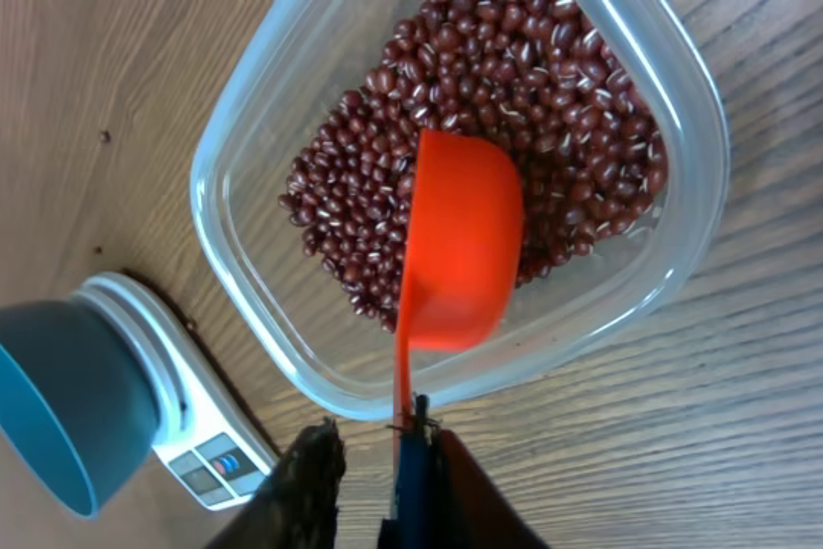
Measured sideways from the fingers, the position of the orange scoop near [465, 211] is 1.9 cm right.
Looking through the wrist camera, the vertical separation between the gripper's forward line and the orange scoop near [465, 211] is 3.4 cm up.
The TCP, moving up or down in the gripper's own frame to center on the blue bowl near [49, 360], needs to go 10.3 cm down.
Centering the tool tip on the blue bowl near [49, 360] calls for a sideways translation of 21.0 cm left.
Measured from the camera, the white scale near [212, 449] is 38.3 cm away.
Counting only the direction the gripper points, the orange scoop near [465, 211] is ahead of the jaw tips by 4.6 cm.
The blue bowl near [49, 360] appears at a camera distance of 30.1 cm.
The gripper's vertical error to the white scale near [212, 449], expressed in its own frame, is 21.3 cm down.
